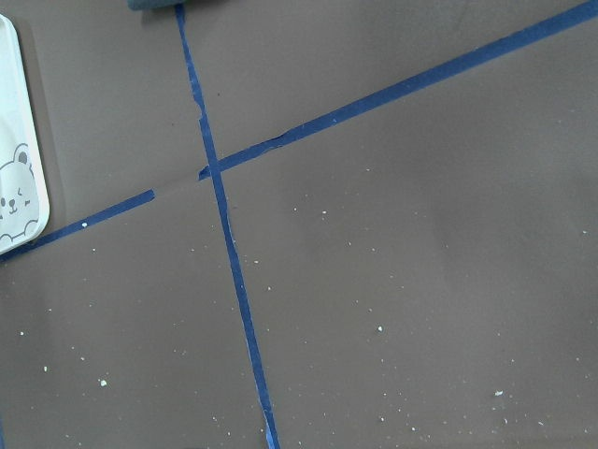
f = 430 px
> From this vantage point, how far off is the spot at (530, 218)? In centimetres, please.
25.6 cm
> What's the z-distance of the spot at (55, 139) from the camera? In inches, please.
18.3 in
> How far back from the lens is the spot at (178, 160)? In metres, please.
0.382 m
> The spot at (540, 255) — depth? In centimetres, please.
25.4 cm
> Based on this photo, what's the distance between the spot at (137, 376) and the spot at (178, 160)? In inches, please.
8.2 in
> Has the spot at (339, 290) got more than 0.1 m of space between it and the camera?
yes
